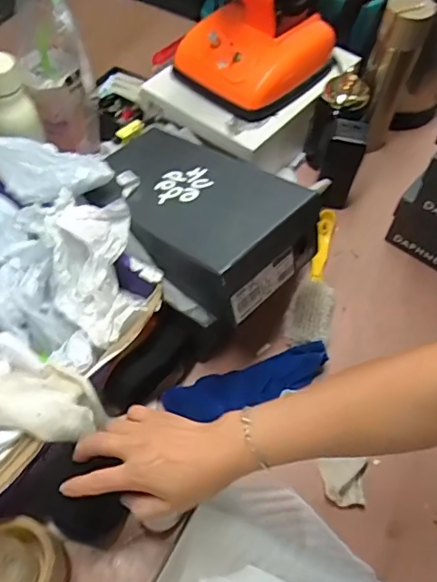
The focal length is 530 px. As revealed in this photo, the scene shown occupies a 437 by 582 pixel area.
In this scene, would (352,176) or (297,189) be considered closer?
(297,189)

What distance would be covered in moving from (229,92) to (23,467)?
596mm

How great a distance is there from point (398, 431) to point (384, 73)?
2.091ft

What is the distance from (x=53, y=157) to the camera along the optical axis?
638 mm

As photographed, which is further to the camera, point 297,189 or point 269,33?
point 269,33

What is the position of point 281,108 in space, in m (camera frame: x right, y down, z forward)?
(0.094, -0.273, 0.809)

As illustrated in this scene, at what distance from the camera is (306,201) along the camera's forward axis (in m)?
0.59

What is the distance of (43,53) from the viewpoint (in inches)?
27.89

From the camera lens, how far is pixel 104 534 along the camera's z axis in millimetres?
573

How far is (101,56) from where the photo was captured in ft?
4.28

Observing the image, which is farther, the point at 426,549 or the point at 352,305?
the point at 352,305

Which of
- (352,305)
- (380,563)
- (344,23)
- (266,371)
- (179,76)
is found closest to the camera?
(380,563)

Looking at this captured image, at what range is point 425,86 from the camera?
101.5cm

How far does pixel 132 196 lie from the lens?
2.139 feet

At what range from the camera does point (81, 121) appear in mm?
845

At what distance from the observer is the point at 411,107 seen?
103.8 cm

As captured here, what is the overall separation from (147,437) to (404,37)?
67.3 centimetres

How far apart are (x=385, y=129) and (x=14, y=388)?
2.662 ft

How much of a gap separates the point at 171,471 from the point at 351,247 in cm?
49.8

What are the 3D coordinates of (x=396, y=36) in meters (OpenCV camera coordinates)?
(0.254, -0.363, 0.783)

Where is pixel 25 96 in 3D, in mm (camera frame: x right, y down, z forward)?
(-255, -256, 704)

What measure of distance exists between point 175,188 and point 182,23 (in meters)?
0.64

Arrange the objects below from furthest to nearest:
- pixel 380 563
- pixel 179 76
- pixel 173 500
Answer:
pixel 179 76, pixel 380 563, pixel 173 500
